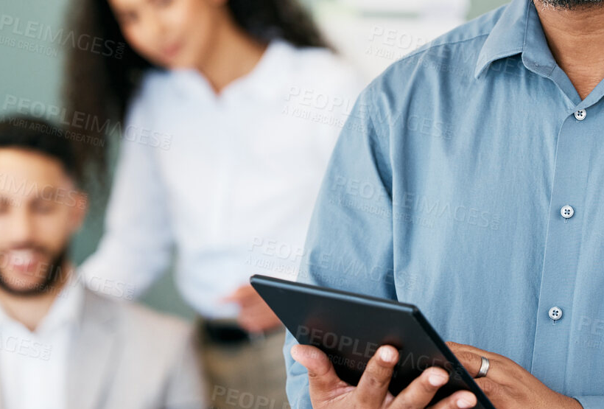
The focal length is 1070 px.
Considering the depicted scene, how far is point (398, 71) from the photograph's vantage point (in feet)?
5.35

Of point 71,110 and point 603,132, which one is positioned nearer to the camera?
point 603,132

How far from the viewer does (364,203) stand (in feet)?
5.16

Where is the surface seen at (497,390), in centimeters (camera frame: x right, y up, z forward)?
(24, -23, 131)

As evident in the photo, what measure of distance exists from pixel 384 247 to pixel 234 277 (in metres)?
2.12

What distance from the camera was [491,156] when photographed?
1.54 metres

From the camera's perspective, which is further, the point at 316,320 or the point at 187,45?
the point at 187,45

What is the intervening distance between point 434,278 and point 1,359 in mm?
2312

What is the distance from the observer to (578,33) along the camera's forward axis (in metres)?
1.55

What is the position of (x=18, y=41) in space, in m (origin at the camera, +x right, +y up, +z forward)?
(-1.00, 0.58, 3.80)

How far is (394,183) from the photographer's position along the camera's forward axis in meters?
1.54

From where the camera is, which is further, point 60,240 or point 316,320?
point 60,240

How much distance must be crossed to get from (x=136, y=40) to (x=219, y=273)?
0.83 metres

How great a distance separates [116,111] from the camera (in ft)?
12.1

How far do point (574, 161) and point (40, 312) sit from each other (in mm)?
2432

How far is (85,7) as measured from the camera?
3.66 metres

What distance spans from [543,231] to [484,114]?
0.19 m

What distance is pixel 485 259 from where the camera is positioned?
4.95ft

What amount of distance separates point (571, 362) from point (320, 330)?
38 cm

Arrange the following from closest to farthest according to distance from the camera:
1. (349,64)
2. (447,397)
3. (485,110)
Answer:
(447,397) → (485,110) → (349,64)

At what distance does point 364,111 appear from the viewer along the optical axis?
1.60 m

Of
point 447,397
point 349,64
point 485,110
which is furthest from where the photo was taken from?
point 349,64

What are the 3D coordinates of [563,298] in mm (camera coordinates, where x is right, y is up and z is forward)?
(363, -130, 1473)
